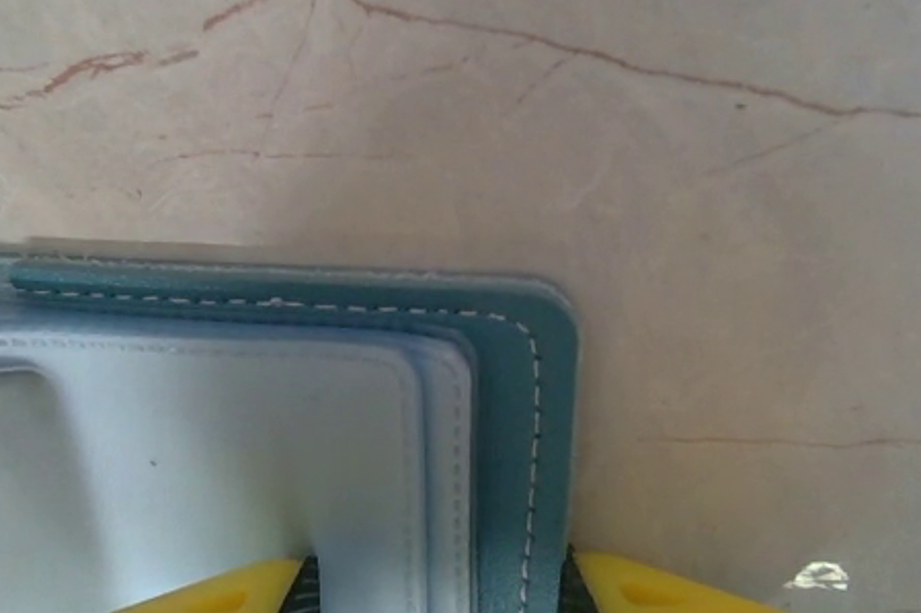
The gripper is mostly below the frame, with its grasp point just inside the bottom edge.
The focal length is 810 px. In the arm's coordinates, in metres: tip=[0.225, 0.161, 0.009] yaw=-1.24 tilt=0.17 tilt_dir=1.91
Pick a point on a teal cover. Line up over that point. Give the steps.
Teal cover: pixel (522, 413)
Where the gripper would land: (431, 595)
Error right in the image ≈ 0.009 m
Error up in the image ≈ 0.026 m
Image right, in the arm's axes = (cos(yaw), sin(yaw)) = (cos(-1.24), sin(-1.24)) = (0.325, -0.946)
Image up, in the arm's axes = (-sin(yaw), cos(yaw)) = (0.946, 0.325)
Move = error right × image right + error up × image up = 0.009 × (0.325, -0.946) + 0.026 × (0.946, 0.325) = (0.028, 0.000) m
New position = tip + move = (0.225, 0.161) + (0.028, 0.000) = (0.253, 0.161) m
Distance to move = √(0.028² + 0.000²) = 0.028 m
Already lined up (within 0.02 m)? 0.028 ≥ 0.02, so no
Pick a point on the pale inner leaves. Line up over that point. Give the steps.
Pale inner leaves: pixel (183, 474)
Where the gripper would land: (431, 595)
Error right in the image ≈ -0.027 m
Error up in the image ≈ 0.016 m
Image right, in the arm's axes = (cos(yaw), sin(yaw)) = (cos(-1.24), sin(-1.24)) = (0.325, -0.946)
Image up, in the arm's axes = (-sin(yaw), cos(yaw)) = (0.946, 0.325)
Move = error right × image right + error up × image up = -0.027 × (0.325, -0.946) + 0.016 × (0.946, 0.325) = (0.006, 0.031) m
New position = tip + move = (0.225, 0.161) + (0.006, 0.031) = (0.231, 0.192) m
Distance to move = √(0.006² + 0.031²) = 0.032 m
Already lined up (within 0.02 m)? 0.032 ≥ 0.02, so no
